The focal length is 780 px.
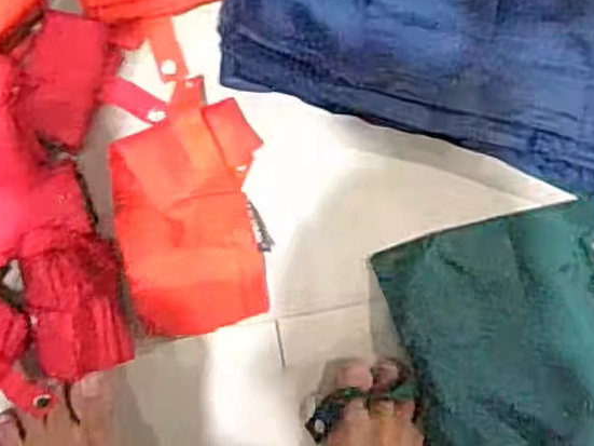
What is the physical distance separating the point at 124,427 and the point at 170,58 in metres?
0.280

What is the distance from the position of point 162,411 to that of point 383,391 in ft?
0.561

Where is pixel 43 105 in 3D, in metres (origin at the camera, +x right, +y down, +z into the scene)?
(-0.183, -0.085, 0.566)

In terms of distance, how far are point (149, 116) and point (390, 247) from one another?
0.210 metres

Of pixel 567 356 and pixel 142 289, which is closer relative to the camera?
pixel 142 289

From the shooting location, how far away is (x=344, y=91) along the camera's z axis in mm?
556

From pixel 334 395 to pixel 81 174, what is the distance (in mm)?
255

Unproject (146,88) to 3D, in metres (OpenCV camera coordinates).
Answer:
(-0.113, -0.101, 0.588)

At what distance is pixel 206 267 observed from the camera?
0.572 metres

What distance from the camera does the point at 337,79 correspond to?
0.554 m

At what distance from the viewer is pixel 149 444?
60.2 centimetres

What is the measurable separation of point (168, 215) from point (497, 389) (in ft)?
0.961

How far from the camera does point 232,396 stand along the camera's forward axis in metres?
0.607

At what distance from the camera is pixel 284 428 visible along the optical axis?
0.612 m

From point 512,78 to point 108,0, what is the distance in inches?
11.78

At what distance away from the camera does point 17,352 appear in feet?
1.861

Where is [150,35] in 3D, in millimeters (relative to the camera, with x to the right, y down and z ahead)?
(-110, -140, 586)

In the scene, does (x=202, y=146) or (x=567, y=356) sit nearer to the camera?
(x=202, y=146)

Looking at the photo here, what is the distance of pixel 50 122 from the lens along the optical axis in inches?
22.37

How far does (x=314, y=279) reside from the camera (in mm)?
609

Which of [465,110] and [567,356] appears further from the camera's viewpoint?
[567,356]
